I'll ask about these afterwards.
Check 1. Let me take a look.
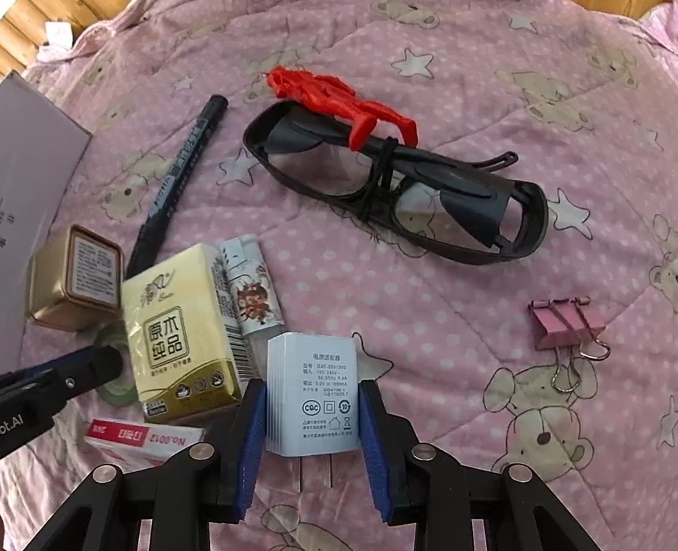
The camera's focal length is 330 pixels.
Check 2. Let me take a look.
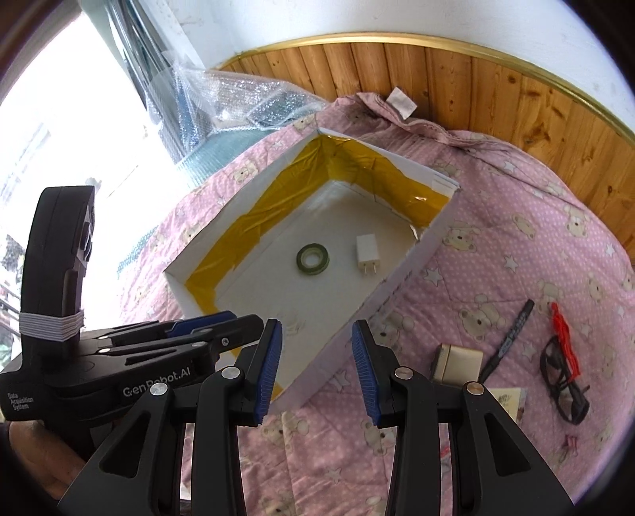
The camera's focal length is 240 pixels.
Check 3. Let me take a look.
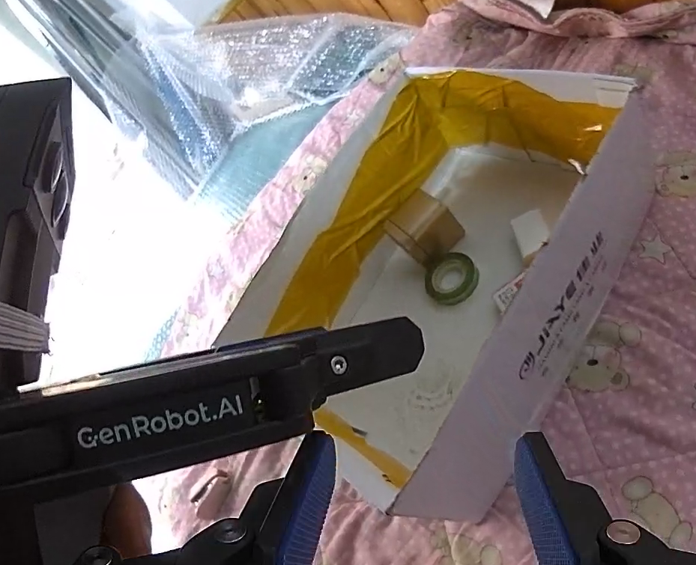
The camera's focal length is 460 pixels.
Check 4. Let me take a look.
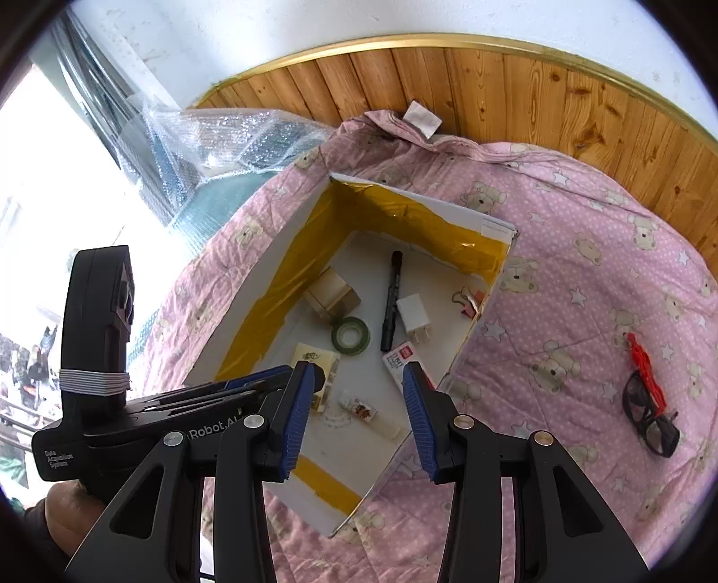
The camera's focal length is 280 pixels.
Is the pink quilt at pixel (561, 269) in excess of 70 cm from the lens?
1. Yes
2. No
2
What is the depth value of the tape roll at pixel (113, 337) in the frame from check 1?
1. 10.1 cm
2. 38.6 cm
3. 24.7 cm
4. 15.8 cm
4
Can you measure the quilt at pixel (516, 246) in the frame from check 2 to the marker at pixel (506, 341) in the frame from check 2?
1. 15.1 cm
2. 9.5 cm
1
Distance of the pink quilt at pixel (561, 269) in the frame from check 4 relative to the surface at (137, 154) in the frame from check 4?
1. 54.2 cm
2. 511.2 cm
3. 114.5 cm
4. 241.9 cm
3
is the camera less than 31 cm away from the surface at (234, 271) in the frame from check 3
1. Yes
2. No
2
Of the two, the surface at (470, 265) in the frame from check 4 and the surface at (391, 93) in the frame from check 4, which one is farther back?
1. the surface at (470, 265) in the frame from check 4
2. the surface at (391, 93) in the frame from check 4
2
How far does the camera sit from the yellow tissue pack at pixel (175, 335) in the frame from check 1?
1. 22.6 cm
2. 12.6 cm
2
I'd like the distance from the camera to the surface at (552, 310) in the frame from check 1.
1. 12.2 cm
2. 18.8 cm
1
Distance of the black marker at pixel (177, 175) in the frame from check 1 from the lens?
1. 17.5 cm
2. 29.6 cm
1
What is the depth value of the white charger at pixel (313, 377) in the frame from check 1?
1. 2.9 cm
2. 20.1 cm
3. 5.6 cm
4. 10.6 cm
4
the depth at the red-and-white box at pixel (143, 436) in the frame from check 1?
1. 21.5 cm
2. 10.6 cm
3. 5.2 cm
2
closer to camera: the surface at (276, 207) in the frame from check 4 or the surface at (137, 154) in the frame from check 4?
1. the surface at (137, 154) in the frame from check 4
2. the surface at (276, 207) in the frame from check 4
2
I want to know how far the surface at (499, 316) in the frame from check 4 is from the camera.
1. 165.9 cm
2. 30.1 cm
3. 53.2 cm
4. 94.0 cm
2
